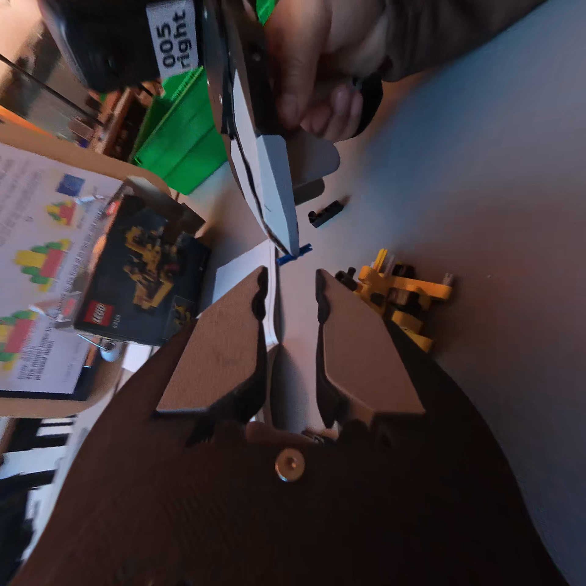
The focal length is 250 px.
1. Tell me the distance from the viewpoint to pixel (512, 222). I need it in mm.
137 millimeters
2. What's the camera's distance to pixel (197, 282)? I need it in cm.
33.0 centimeters
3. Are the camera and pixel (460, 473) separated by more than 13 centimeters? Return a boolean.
false
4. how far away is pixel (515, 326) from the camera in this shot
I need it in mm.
123 millimeters
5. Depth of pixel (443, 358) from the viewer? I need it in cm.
13.8 centimeters
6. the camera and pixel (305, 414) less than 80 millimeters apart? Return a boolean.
false
